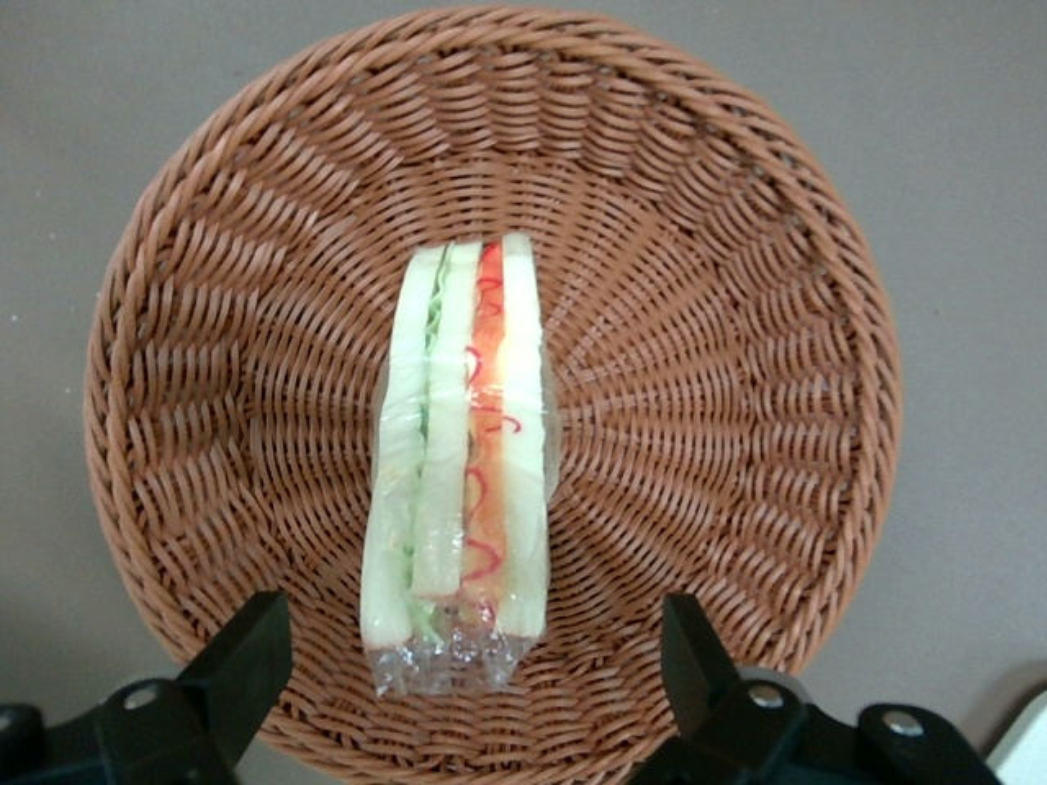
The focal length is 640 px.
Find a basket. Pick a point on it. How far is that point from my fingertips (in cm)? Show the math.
Where the fingertips would meet: pixel (480, 604), depth ≈ 16.3 cm
Basket: pixel (720, 327), depth ≈ 26.6 cm
Ahead = object depth - fingertip depth = 26.6 - 16.3 = 10.3 cm
Right of the fingertips ≈ 9.3 cm
Down from the fingertips ≈ -8.3 cm
Straight-line distance = sqrt(ahead^2 + right^2 + down^2) = sqrt(10.3^2 + 9.3^2 + (-8.3)^2) = 16.2 cm
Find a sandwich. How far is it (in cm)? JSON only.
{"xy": [467, 442], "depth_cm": 18.5}
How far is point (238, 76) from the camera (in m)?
0.259
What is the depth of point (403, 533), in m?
0.166
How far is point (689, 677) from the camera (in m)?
0.122
